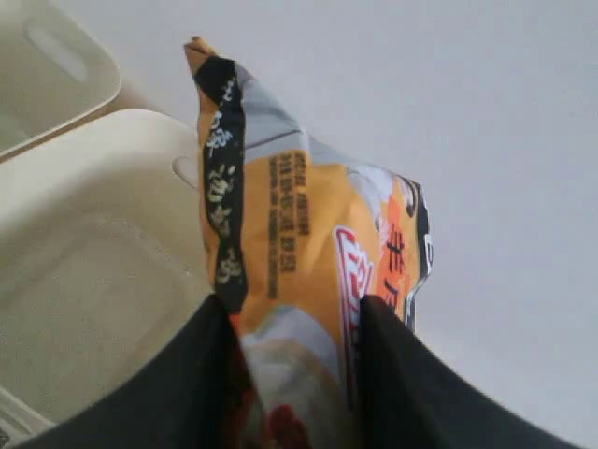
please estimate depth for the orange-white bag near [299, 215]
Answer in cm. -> about 9.8 cm
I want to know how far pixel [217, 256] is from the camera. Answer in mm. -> about 95 mm
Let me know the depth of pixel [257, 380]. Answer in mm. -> about 86 mm
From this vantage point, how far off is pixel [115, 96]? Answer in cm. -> about 38.7 cm
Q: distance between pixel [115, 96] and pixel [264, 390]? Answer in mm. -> about 358 mm
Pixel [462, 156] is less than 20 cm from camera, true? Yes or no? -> no
